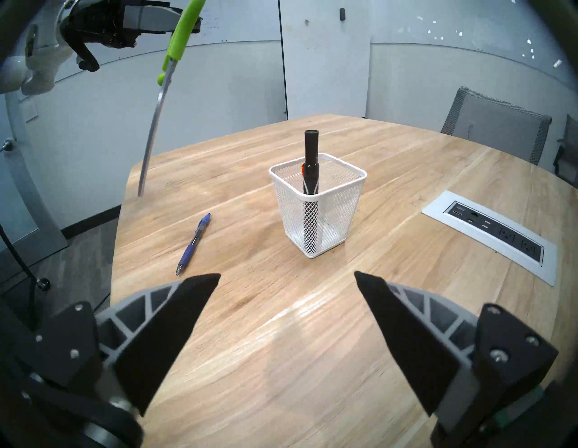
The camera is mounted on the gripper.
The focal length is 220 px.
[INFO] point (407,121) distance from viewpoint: 242 centimeters.
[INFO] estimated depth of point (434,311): 7 centimeters.
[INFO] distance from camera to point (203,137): 194 centimeters.
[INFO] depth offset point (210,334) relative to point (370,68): -227 centimeters.
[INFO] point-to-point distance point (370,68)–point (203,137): 218 centimeters.
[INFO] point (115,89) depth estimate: 138 centimeters.
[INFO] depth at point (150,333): 6 centimeters.
